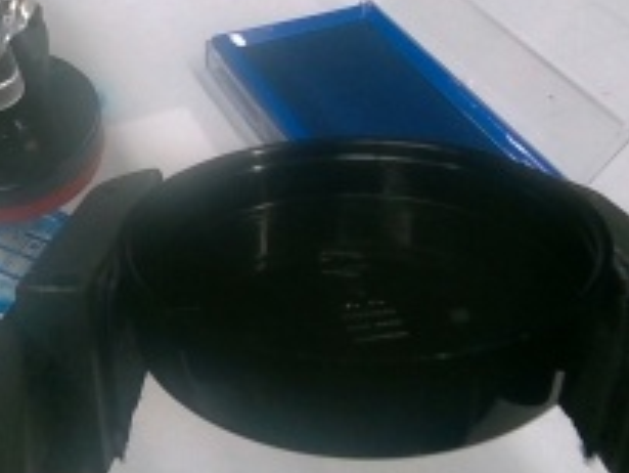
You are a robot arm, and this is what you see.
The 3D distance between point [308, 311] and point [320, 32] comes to 202 millimetres.
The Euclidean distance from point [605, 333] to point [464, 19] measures 226 millimetres.
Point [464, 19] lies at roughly 283 millimetres from the camera.
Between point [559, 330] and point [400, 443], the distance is 24 millimetres.
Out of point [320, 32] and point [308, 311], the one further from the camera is point [320, 32].
